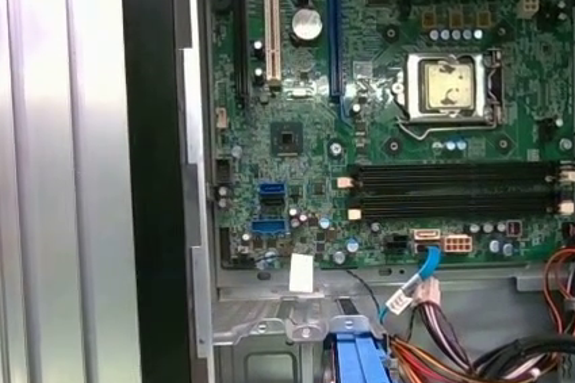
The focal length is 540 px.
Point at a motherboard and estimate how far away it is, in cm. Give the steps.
Location: (394, 98)
Edges: (214, 101), (574, 96)
Size in the image = √((574 − 214)² + (101 − 96)²) = 360 px
Physical size ≈ 24.2 cm
Distance = focal length × physical size / size in the image = 540 × 24.2 / 360 = 36.3 cm
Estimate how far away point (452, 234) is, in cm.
35.8
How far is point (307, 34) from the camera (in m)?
0.35
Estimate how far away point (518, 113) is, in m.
0.36
